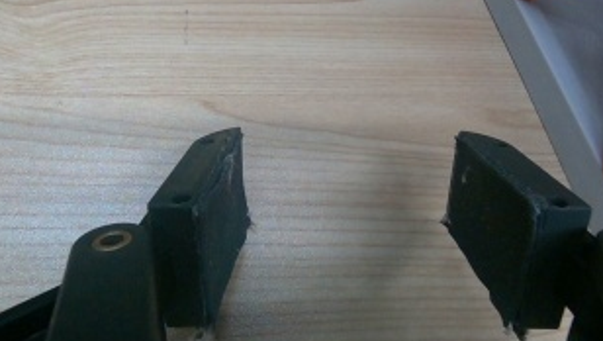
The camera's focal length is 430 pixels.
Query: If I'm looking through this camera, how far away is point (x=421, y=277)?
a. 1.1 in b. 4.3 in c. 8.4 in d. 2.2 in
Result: b
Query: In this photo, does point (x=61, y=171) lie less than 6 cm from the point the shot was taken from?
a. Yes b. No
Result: b
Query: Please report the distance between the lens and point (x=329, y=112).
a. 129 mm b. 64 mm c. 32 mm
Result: a
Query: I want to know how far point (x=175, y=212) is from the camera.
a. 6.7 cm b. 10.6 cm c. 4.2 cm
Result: a
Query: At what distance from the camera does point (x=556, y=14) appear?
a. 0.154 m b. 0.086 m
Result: a
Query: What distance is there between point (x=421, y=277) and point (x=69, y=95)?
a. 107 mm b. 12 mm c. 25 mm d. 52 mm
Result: a
